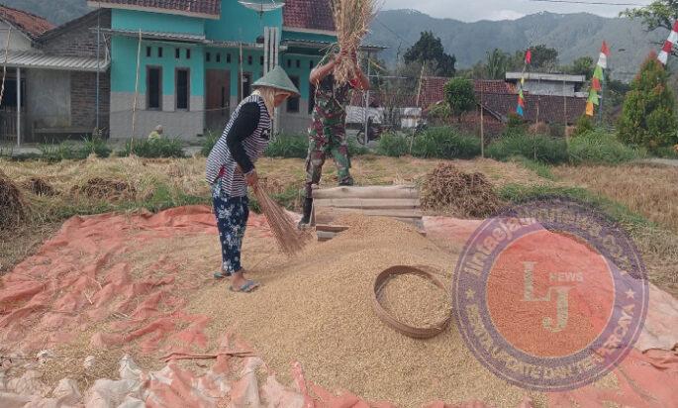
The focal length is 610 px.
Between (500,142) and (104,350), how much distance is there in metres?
10.0

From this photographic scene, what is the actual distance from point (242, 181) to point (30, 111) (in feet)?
39.6

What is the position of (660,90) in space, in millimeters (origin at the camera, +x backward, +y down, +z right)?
(-13641, -2521, 7155)

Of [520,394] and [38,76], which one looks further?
[38,76]

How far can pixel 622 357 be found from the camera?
294 cm

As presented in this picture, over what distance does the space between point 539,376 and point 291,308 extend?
123cm

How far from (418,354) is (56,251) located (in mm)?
3212

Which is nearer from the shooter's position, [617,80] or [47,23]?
[47,23]

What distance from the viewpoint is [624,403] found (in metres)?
2.60

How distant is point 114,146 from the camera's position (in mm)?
10797

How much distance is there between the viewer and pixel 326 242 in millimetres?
4340

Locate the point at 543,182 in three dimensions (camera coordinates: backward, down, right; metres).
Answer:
(-8.36, -0.29, 2.79)

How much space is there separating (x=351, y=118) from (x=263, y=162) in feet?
26.4

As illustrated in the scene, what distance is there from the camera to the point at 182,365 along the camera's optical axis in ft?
9.17

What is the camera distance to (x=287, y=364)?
2.75 meters

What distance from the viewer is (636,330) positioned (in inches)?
127

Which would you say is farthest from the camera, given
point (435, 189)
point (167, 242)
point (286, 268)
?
point (435, 189)

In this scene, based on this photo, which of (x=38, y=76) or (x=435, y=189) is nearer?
(x=435, y=189)

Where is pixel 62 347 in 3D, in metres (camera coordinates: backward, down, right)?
(-2.98, 0.69, -1.34)

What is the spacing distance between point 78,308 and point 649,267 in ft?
13.5

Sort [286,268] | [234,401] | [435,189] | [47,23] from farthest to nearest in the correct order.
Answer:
[47,23] → [435,189] → [286,268] → [234,401]

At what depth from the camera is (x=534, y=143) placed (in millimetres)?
11078

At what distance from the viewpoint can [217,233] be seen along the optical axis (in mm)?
5258
